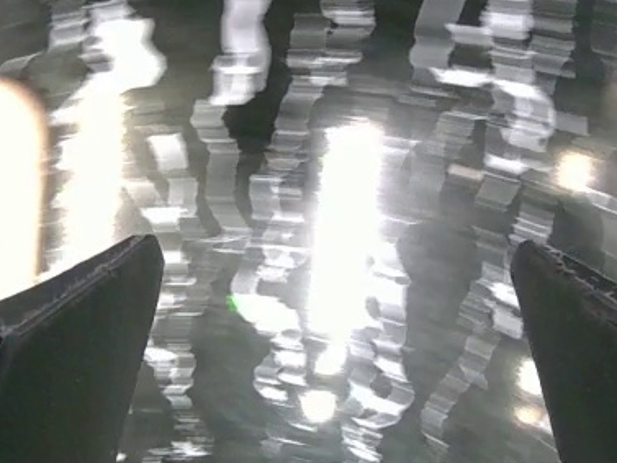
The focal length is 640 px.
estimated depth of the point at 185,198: 308 mm
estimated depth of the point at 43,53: 285 mm
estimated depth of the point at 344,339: 334 mm
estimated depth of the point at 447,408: 351 mm
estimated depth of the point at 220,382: 331 mm
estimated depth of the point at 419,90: 310 mm
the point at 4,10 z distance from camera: 279 mm
